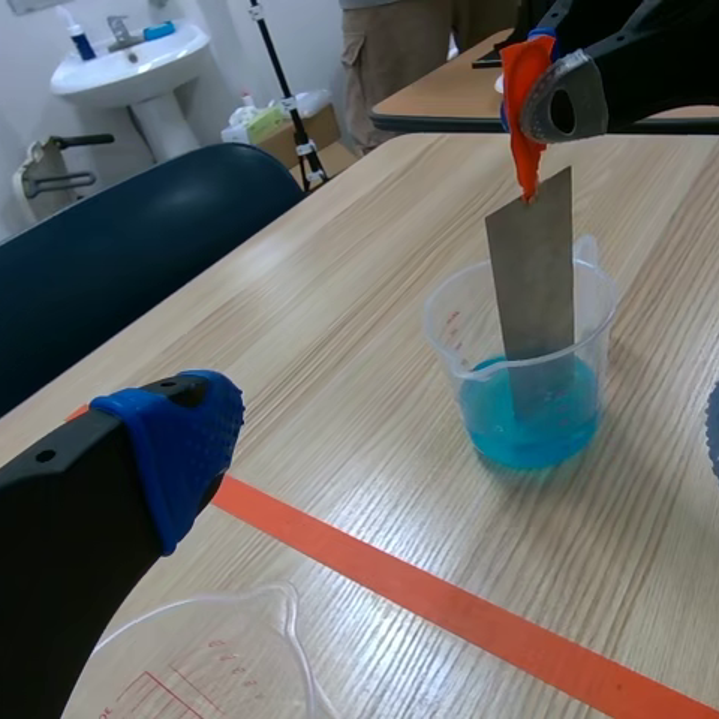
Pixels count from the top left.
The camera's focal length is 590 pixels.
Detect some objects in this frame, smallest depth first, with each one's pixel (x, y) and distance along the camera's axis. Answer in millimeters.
1. clear plastic measuring cup: [229, 655]; 272 mm
2. clear plastic measuring cup: [462, 322]; 320 mm
3. black tripod stand: [312, 170]; 2021 mm
4. white sink: [144, 77]; 2039 mm
5. cardboard box: [322, 128]; 2282 mm

